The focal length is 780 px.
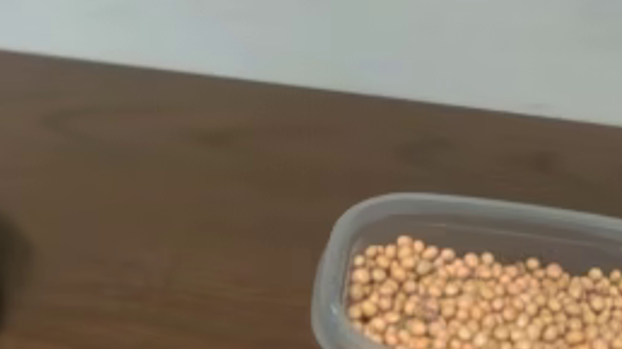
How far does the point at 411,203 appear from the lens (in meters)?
0.339

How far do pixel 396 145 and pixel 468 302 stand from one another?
0.809 feet

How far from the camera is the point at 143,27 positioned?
61.9 centimetres

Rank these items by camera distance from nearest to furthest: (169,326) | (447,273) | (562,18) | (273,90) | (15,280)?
(447,273) → (169,326) → (15,280) → (562,18) → (273,90)

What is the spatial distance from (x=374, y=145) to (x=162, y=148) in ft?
0.465

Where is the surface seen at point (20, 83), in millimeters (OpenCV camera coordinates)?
(-211, -66, 607)

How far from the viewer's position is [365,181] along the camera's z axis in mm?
501

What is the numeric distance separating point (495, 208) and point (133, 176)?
241 millimetres

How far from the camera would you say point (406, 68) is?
0.610 metres

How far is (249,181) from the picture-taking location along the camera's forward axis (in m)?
0.494

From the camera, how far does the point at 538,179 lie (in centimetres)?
51.7

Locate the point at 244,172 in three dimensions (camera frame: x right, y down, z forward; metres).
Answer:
(-0.040, -0.001, 0.503)

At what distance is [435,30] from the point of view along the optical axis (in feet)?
1.948

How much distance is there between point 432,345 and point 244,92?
0.363 meters

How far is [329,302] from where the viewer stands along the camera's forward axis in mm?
276

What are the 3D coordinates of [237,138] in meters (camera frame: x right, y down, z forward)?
(-0.048, -0.024, 0.544)

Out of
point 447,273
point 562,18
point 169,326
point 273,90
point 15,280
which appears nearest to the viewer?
point 447,273

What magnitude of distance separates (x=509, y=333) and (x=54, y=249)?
24.5cm

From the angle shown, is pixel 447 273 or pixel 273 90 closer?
pixel 447 273

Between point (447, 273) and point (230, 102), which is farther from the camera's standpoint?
point (230, 102)

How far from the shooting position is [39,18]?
62.5cm

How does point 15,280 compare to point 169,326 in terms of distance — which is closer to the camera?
point 169,326

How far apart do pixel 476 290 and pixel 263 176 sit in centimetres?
21.0
